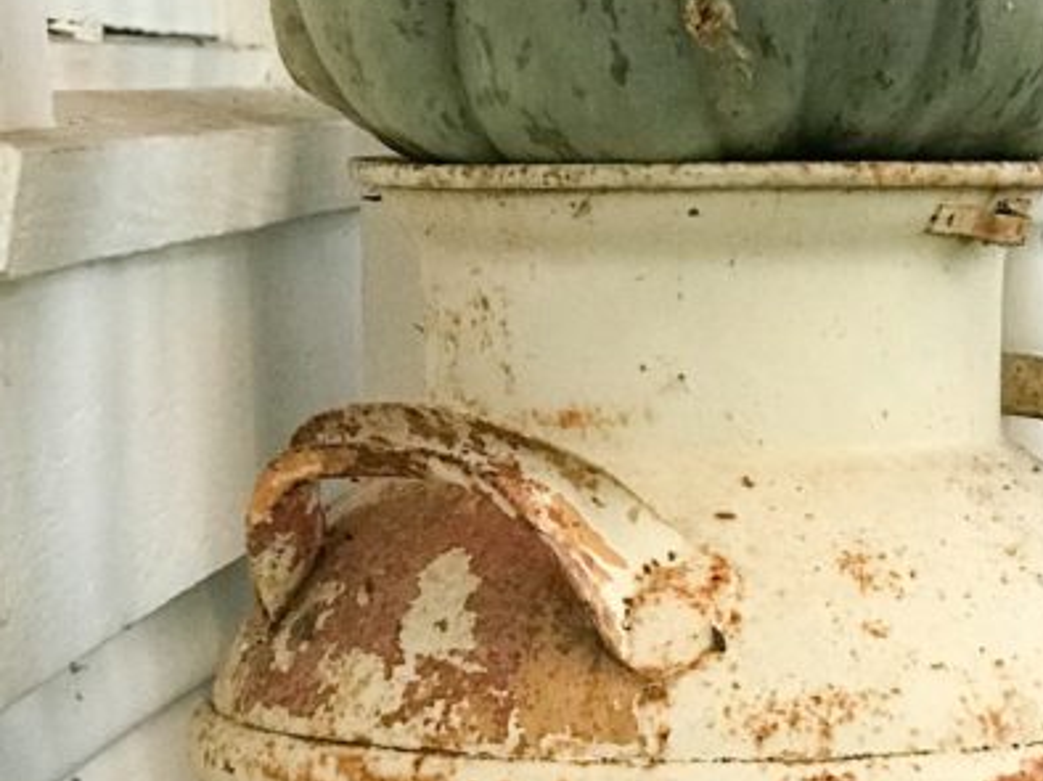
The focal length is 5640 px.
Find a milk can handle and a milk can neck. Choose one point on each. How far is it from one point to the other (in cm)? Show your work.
Milk can handle: pixel (528, 488), depth ≈ 180.2 cm
Milk can neck: pixel (716, 313), depth ≈ 186.3 cm
Gap across the image ≈ 8.2 cm
Depth gap = 186.3 − 180.2 = 6.1 cm
Total distance = √(gap across the image² + depth gap²) = √(8.2² + 6.1²) = 10.2 cm
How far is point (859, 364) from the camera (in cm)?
188.2
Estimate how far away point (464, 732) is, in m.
1.82
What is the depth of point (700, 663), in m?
1.81
